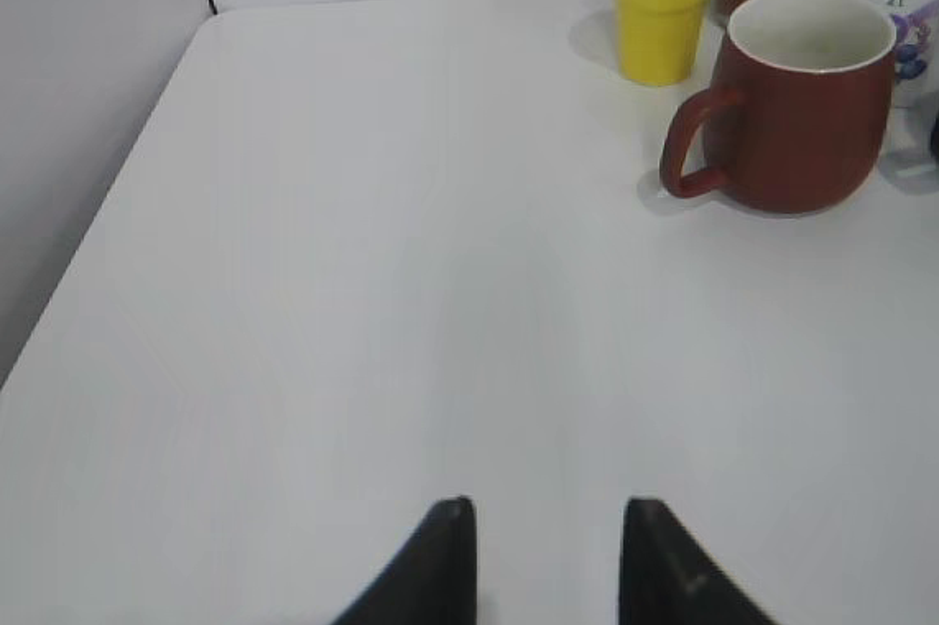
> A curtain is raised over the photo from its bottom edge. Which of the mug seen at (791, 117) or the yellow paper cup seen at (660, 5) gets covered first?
the mug
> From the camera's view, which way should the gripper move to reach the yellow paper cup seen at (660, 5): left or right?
right
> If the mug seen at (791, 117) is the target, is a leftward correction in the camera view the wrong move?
yes
